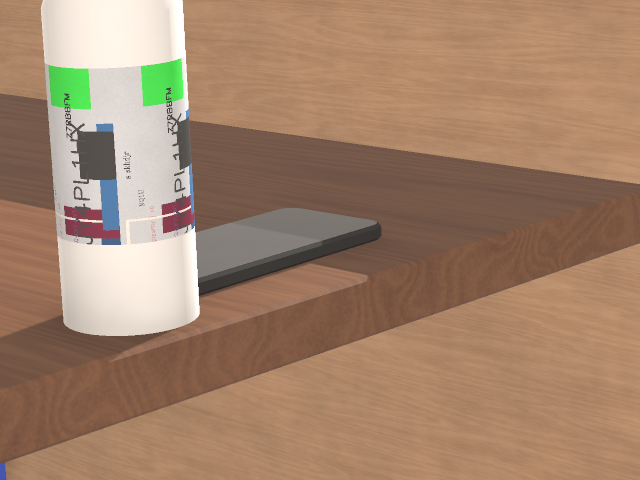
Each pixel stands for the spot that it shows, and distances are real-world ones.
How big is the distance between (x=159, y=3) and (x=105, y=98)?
0.045 m

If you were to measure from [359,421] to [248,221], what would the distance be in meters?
0.674

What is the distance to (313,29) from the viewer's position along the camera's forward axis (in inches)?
61.11

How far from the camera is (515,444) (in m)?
1.487

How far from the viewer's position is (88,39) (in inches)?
30.10

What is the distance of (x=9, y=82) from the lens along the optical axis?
73.31 inches

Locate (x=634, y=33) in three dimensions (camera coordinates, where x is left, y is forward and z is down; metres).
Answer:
(-0.225, 1.330, -0.148)

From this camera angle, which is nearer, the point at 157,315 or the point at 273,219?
the point at 157,315

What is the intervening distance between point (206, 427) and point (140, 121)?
100.6cm

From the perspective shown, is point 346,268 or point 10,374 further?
point 346,268

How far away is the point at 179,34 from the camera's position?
784 mm

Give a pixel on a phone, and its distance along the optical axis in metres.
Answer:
(274, 244), 0.907 metres

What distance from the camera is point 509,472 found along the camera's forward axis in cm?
149.7

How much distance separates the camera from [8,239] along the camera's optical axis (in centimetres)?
97.4

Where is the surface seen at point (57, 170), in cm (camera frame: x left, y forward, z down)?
(11.2, 79.2, -3.0)

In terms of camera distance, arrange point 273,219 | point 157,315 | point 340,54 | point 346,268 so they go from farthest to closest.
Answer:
point 340,54
point 273,219
point 346,268
point 157,315

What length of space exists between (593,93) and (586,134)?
32 mm

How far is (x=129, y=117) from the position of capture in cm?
77.2
